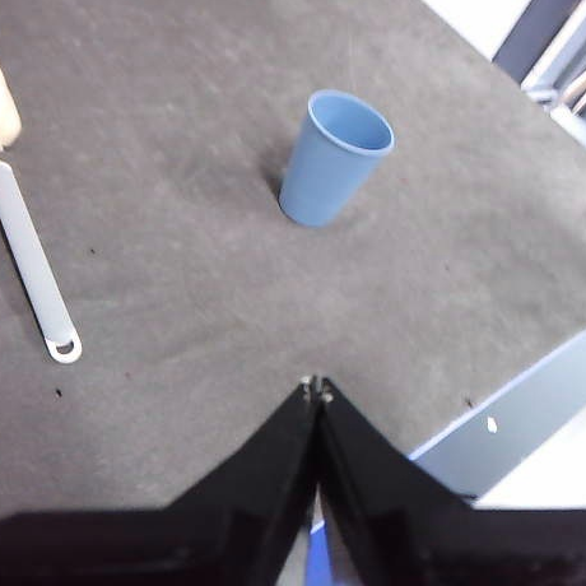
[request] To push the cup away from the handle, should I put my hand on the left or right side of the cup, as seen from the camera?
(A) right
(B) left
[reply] (B)
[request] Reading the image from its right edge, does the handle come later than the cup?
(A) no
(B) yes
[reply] (B)
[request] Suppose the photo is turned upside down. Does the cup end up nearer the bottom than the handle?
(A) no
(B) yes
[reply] (B)
